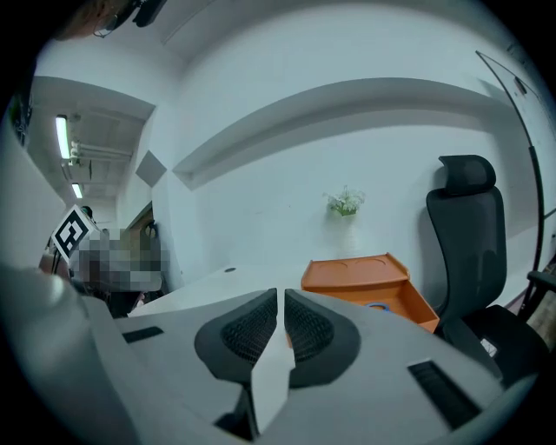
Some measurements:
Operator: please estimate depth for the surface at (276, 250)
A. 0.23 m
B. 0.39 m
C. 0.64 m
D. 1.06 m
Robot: C.
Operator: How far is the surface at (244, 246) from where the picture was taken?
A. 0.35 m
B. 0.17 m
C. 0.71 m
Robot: C.
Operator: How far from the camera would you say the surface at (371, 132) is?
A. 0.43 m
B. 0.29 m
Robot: A.
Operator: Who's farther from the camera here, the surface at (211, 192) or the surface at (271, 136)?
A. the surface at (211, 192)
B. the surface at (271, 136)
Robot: A.
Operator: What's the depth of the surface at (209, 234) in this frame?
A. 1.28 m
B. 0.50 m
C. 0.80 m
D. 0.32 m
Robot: C.
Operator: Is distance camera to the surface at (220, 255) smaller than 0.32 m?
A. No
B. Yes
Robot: A.
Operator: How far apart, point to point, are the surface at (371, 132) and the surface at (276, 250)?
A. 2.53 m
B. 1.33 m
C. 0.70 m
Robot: C.
